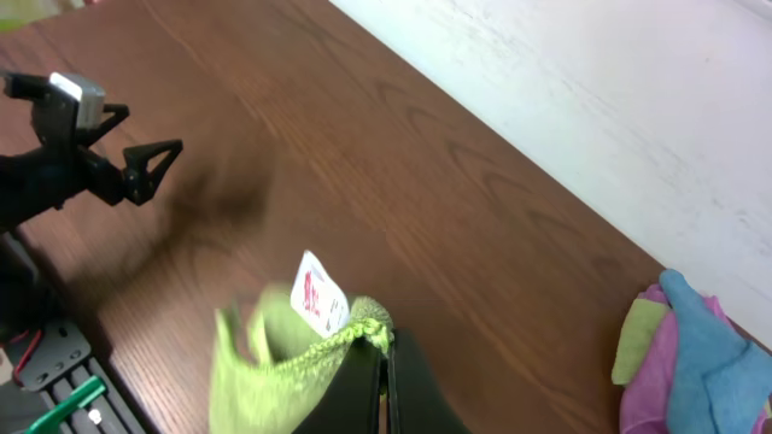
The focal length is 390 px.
Input: depth of the green cloth at pixel (647, 312)
Output: 0.580 m
Input: What's your best estimate of how long the green cloth at pixel (647, 312) is?
Output: 0.136 m
